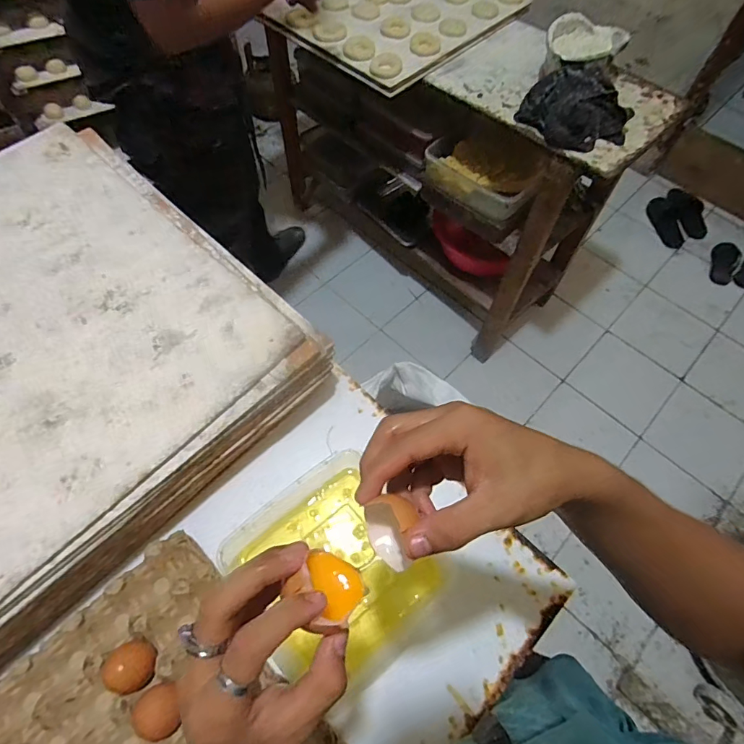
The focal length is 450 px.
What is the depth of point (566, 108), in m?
0.893
